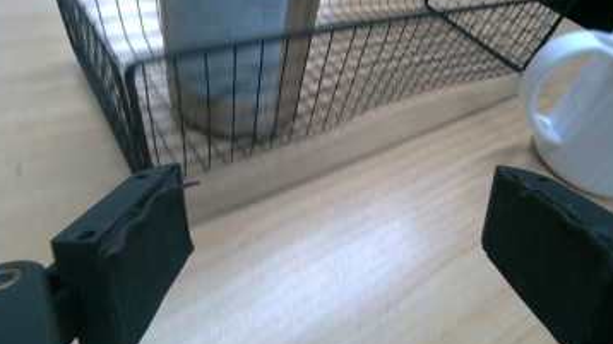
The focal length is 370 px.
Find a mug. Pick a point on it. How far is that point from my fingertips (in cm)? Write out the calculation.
Where the fingertips would meet: at (346, 196), depth: about 11.2 cm
Mug: at (605, 134), depth: about 23.6 cm
Ahead = object depth - fingertip depth = 23.6 - 11.2 = 12.4 cm
Right of the fingertips: about 17.7 cm
Down from the fingertips: about -3.8 cm
Straight-line distance = sqrt(ahead^2 + right^2 + down^2) = sqrt(12.4^2 + 17.7^2 + (-3.8)^2) = 21.9 cm
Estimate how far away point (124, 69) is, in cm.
13.7
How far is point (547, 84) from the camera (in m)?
0.362
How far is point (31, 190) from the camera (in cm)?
18.8
